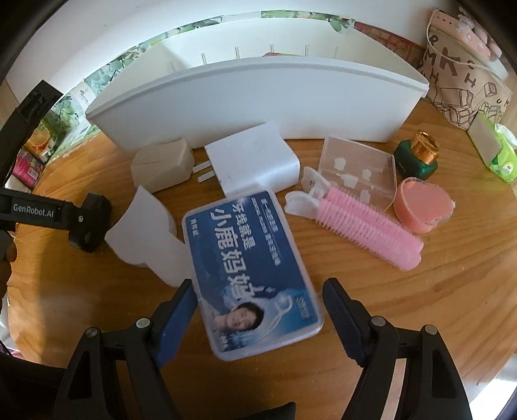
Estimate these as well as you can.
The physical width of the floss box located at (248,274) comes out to six centimetres.
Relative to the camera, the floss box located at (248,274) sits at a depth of ten centimetres.
